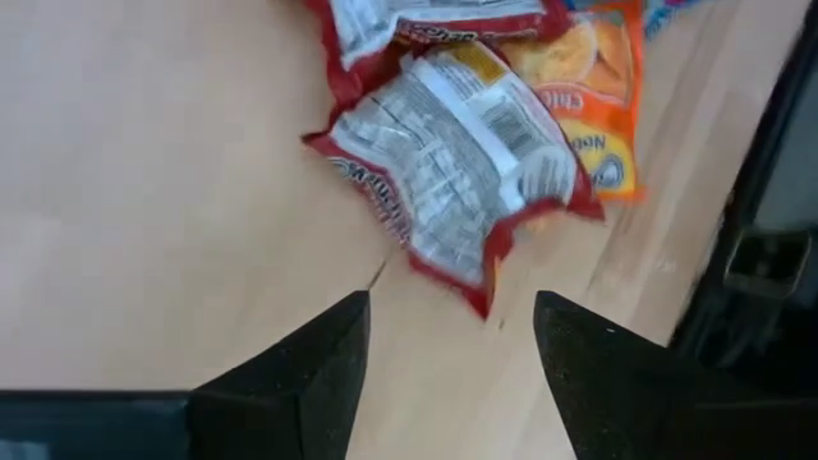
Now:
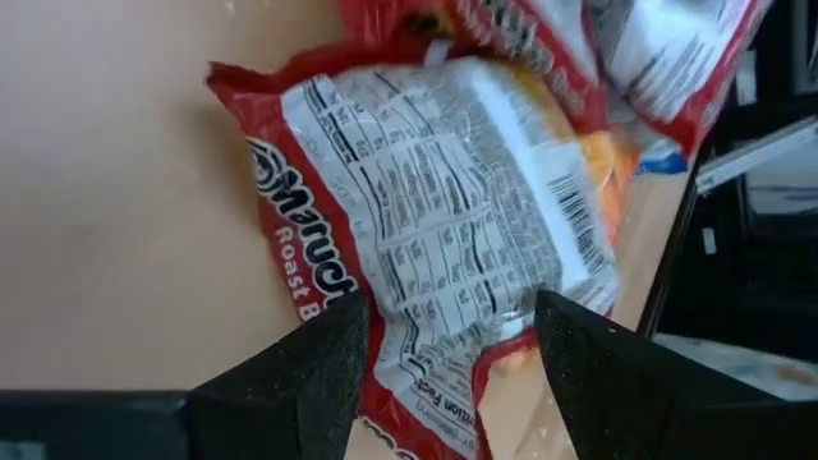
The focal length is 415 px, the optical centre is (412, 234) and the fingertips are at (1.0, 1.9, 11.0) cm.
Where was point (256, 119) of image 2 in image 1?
[326, 149]
